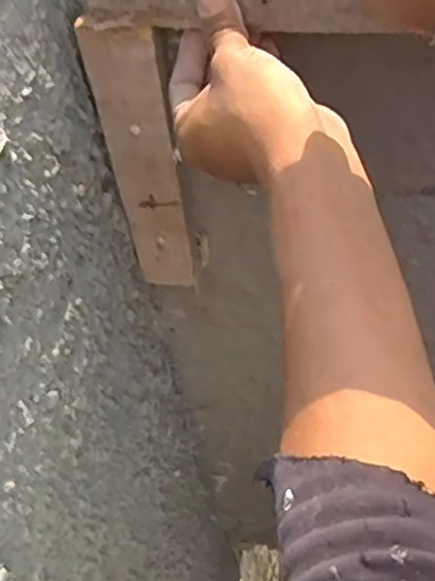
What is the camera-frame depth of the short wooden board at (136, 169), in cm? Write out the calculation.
Edge pixels: (113, 26), (162, 287)
Physical size parallel to the image plane ≈ 20.6 cm
Size in the image = sqrt((162 - 113)^2 + (287 - 26)^2) = 266 px
Focal length ≈ 630 px
Depth = focal length * physical size / size in the image = 630 * 20.6 / 266 = 48.8 cm
